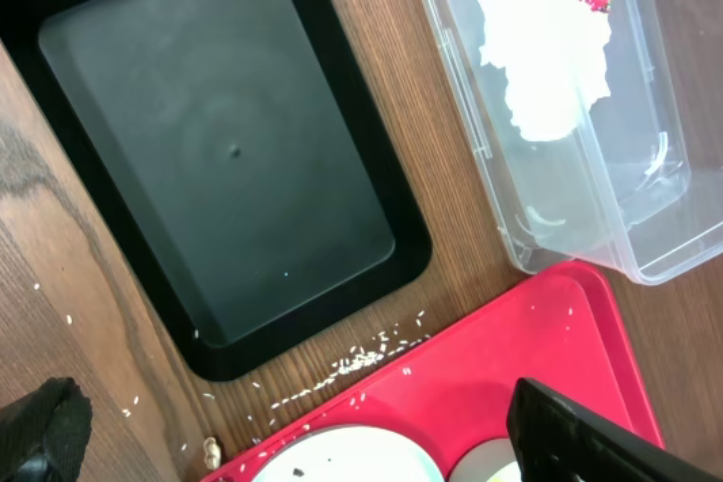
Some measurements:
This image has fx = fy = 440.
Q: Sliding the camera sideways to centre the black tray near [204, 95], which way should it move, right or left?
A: left
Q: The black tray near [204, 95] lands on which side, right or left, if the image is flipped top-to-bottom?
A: left
